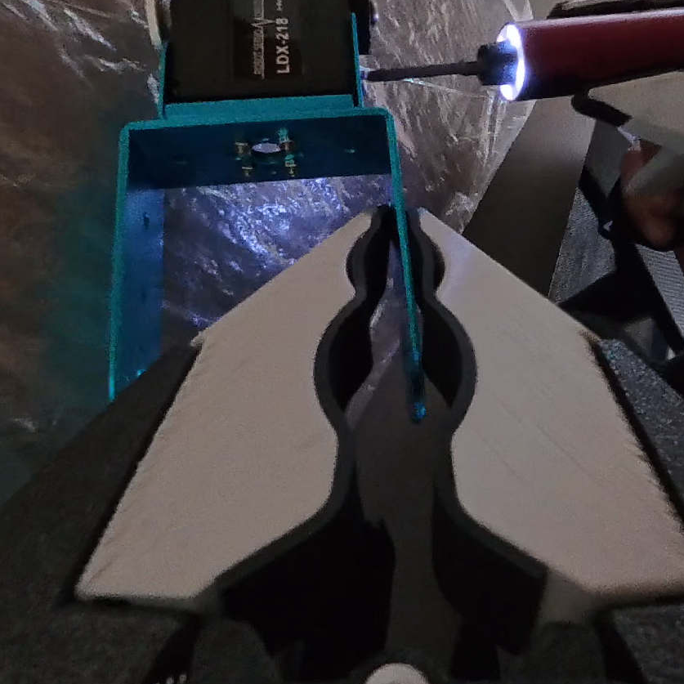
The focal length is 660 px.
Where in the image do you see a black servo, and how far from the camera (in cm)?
(259,30), 14.5 cm

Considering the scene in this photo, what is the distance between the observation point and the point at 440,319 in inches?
3.99

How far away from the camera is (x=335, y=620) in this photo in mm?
170

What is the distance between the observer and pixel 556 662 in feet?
0.193

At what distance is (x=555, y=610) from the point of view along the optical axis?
0.218 feet

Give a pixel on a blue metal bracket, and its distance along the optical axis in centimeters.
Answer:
[253, 160], 14.6 centimeters

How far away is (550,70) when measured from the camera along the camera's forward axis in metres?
0.156

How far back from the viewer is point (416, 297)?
0.127 metres

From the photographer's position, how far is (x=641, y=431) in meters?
0.079
